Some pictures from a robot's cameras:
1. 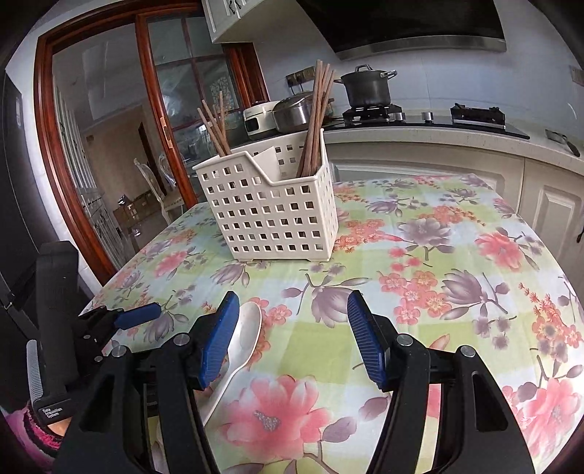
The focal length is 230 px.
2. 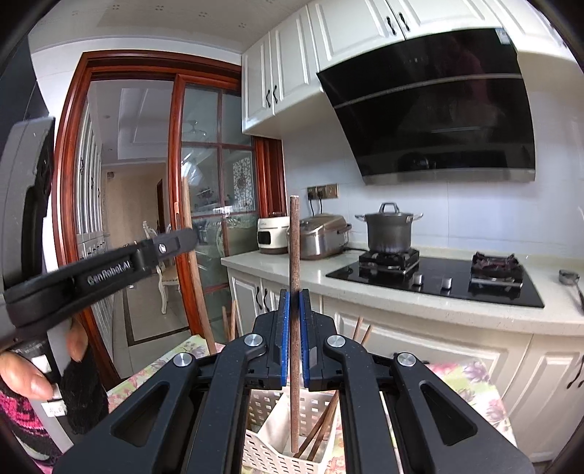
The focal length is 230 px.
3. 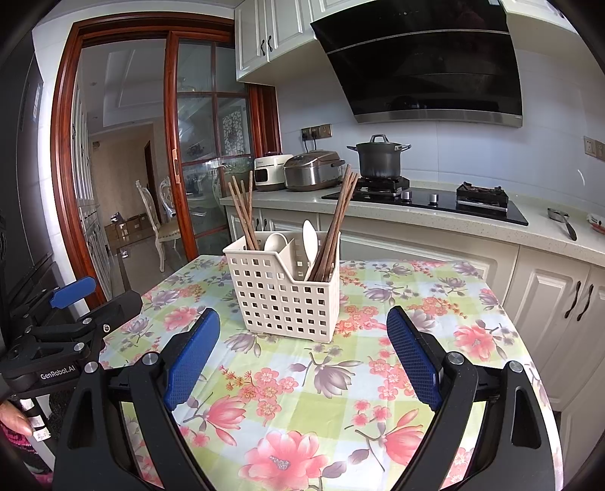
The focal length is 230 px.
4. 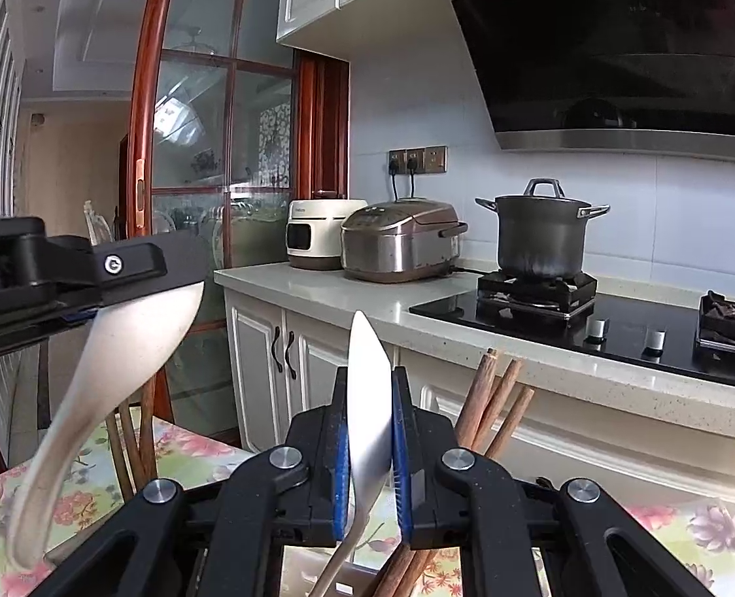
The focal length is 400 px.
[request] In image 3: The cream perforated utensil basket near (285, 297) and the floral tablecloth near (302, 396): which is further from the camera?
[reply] the cream perforated utensil basket
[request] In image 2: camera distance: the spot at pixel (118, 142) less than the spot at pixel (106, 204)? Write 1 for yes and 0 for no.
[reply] 1
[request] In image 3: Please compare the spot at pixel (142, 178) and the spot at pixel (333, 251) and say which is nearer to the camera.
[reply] Closer: the spot at pixel (333, 251)
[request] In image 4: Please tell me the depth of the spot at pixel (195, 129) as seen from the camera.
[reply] Looks like 127 cm.
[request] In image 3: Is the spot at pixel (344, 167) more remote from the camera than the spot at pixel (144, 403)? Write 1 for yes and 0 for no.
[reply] 1
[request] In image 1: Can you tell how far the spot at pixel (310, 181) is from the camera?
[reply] It's 22 cm away.
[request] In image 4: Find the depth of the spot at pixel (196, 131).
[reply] Depth: 128 cm.
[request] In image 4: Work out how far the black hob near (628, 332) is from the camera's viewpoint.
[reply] 59 cm from the camera.
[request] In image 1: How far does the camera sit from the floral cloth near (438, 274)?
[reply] Roughly 21 cm from the viewpoint.
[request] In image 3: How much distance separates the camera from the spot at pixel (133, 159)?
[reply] That's 426 cm.
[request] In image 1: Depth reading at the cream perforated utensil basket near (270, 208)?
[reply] Close to 25 cm.
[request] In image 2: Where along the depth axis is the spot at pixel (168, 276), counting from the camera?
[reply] The camera is 238 cm from the spot at pixel (168, 276).
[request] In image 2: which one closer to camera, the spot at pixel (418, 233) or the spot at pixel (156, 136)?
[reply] The spot at pixel (418, 233) is nearer the lens.
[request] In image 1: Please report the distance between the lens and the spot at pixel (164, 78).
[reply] 103 cm.
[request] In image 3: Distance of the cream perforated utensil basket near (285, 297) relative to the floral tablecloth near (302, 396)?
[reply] Just about 13 cm.
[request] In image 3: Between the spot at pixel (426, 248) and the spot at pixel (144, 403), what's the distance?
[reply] They're about 76 cm apart.
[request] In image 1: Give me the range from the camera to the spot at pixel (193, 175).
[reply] 141 cm.
